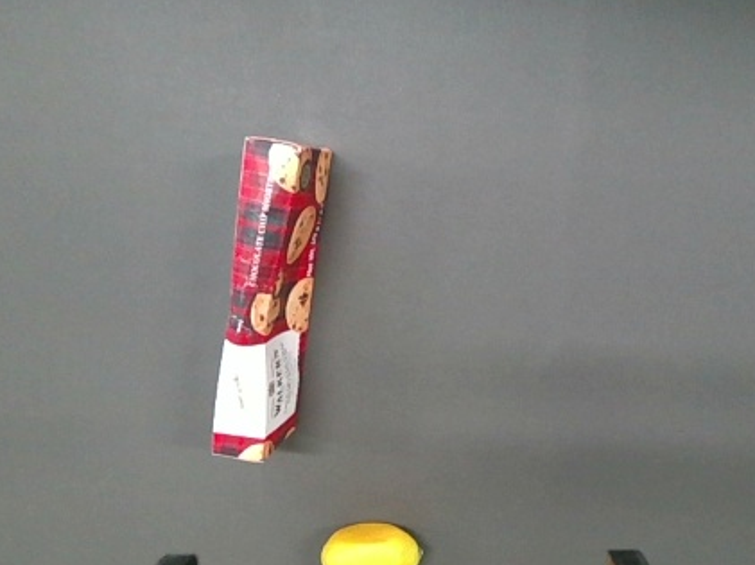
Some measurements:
[request] Estimate depth: the box at pixel (284, 183). Tell me briefly.
[reply] The box at pixel (284, 183) sits about 46 cm away.
[request] how long is the box at pixel (284, 183)
Tell me briefly.
[reply] Approximately 23 cm.
